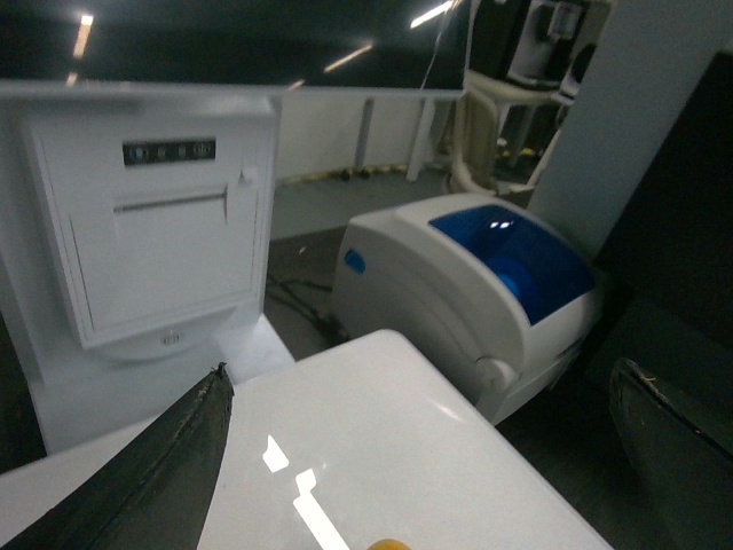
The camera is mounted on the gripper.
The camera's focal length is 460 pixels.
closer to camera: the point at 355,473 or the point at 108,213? The point at 108,213
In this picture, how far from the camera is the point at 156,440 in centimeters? 7.6 cm
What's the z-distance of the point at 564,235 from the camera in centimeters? 53.0 cm
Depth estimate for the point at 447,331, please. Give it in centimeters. 41.5 cm
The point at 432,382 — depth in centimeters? 37.7 cm
